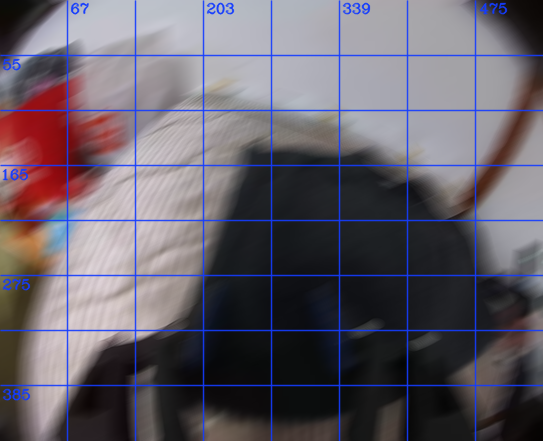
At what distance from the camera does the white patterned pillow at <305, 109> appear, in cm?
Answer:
36.8 cm
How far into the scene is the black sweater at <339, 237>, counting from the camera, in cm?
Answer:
18.5 cm
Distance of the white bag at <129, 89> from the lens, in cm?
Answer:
24.8 cm
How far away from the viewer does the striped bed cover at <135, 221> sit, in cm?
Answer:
15.7 cm
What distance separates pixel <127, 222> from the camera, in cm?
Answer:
15.3 cm
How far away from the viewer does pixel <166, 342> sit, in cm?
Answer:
6.6 cm
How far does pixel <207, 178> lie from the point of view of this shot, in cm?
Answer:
21.4 cm
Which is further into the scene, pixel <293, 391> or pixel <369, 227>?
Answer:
pixel <369, 227>
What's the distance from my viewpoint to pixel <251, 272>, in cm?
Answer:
14.3 cm
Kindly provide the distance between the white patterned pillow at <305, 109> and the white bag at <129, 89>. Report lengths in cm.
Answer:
35.4 cm
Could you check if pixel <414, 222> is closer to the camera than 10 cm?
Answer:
no
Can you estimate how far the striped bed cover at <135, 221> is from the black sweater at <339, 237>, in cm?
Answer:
18.5 cm
